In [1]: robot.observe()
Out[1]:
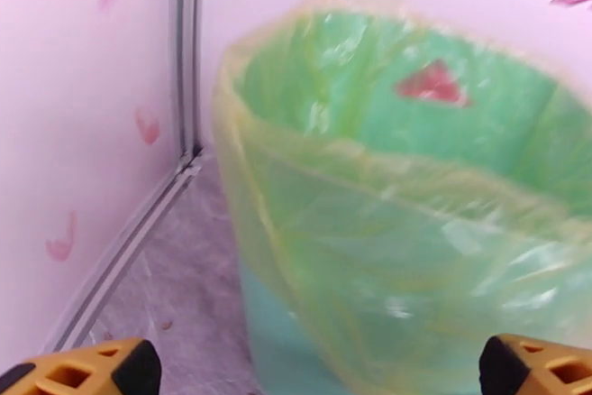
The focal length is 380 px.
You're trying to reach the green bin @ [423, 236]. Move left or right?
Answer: right
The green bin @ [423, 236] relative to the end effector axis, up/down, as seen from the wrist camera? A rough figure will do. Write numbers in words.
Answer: up: one inch
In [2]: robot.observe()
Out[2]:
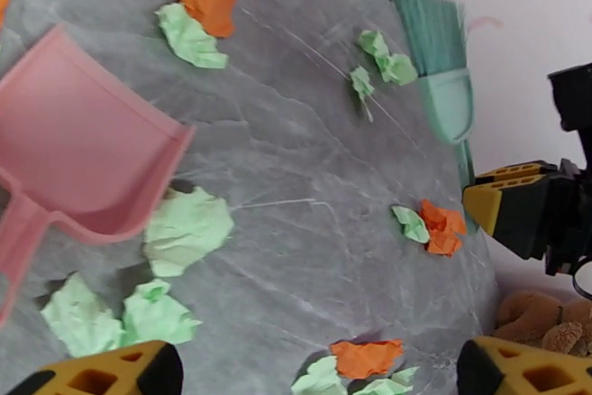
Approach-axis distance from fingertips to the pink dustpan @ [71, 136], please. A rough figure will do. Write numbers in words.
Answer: six inches
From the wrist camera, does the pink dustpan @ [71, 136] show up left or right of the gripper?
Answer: left
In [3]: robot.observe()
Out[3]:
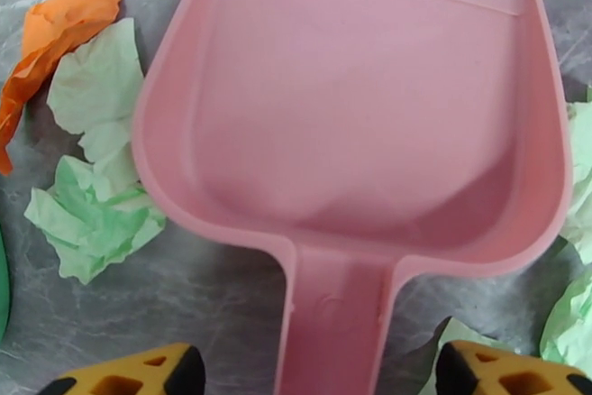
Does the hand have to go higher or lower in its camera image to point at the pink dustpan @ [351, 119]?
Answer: up
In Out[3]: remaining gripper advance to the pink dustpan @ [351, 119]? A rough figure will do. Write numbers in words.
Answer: three inches
